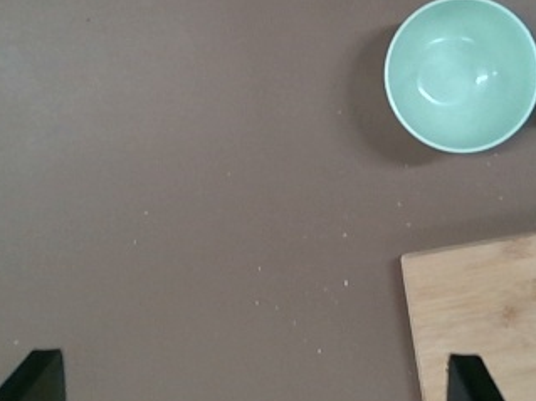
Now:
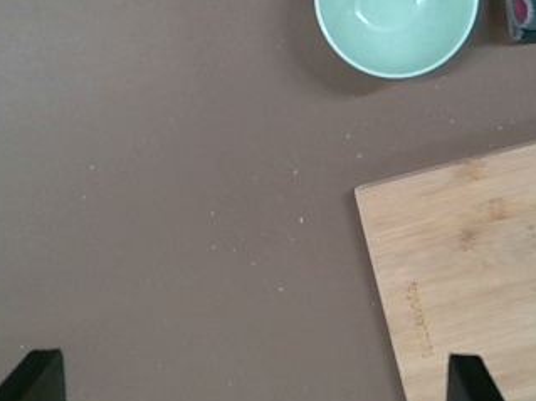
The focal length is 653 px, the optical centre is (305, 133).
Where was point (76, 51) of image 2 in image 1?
[144, 98]
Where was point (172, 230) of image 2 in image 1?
[217, 282]
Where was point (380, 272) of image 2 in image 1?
[420, 342]
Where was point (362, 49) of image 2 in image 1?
[422, 121]
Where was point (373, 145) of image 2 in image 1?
[423, 214]
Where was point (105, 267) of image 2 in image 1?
[146, 313]
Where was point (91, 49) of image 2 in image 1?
[159, 98]
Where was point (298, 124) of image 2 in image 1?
[351, 188]
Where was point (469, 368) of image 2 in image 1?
on the gripper
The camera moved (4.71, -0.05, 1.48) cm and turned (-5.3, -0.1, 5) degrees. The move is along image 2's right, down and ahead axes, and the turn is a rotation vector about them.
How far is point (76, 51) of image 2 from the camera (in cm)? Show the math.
Match in image 1: (144, 98)
Lens distortion: small
With the camera's turn undone = (144, 98) rotated by (5.3, 0.1, -5) degrees = (139, 51)
Parallax in x = 139 − 76 = 63 px
Pixels from centre = 139 − 305 = -166 px
Depth = (focal length × move right − pixels from centre × move ahead) ÷ parallax = (653 × 4.71 − (-166) × 1.48) ÷ 63 = (3075.63 − (-245.68)) ÷ 63 = 3321.31 ÷ 63 = 52.7 cm
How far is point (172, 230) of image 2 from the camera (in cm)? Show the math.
Match in image 1: (217, 282)
Lens distortion: small
With the camera's turn undone = (217, 282) rotated by (5.3, 0.1, -5) degrees = (230, 227)
Parallax in x = 230 − 172 = 58 px
Pixels from centre = 230 − 305 = -75 px
Depth = (focal length × move right − pixels from centre × move ahead) ÷ parallax = (653 × 4.71 − (-75) × 1.48) ÷ 58 = (3075.63 − (-111)) ÷ 58 = 3186.63 ÷ 58 = 54.9 cm
